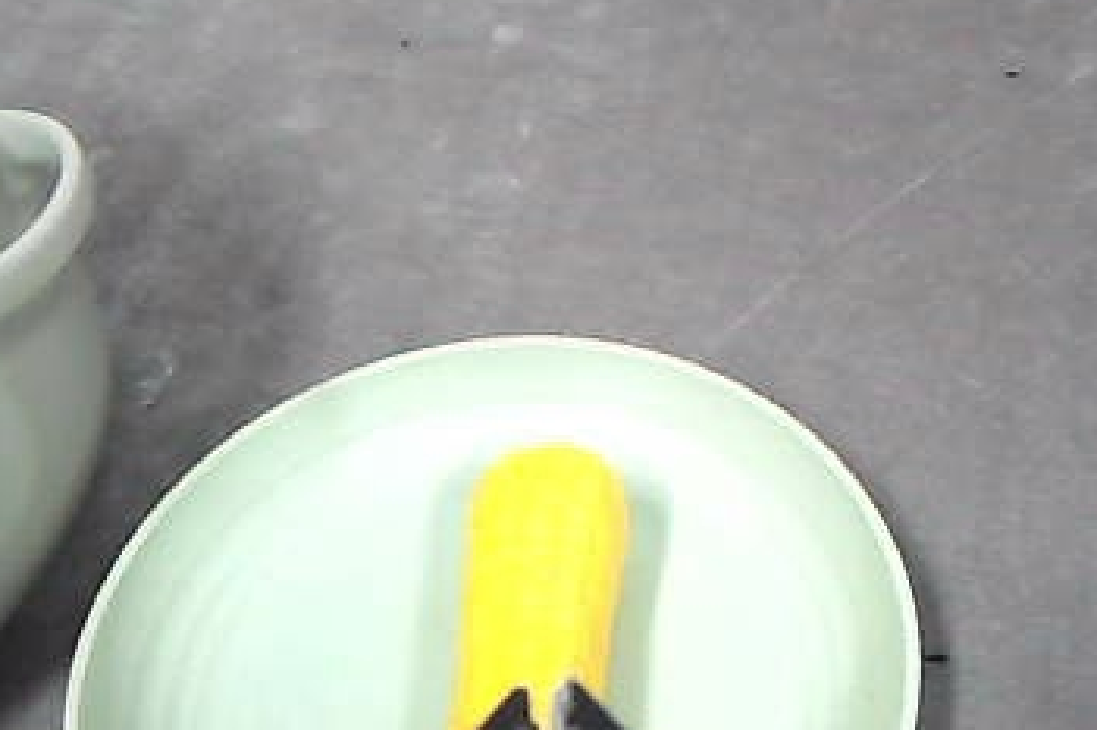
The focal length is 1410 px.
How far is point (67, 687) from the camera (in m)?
0.365
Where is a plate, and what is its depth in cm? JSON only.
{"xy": [261, 681], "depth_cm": 35.4}
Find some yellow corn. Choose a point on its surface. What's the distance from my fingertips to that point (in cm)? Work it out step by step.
Where the fingertips would meet: pixel (547, 722), depth ≈ 13.4 cm
Yellow corn: pixel (546, 524), depth ≈ 33.2 cm
Forward = object depth - fingertip depth = 33.2 - 13.4 = 19.8 cm
Right of the fingertips ≈ 0.0 cm
Down from the fingertips ≈ -0.8 cm
Straight-line distance = √(forward² + right² + down²) = √(19.8² + 0.0² + (-0.8)²) = 19.8 cm
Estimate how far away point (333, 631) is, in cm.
36.2
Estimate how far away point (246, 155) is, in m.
0.509
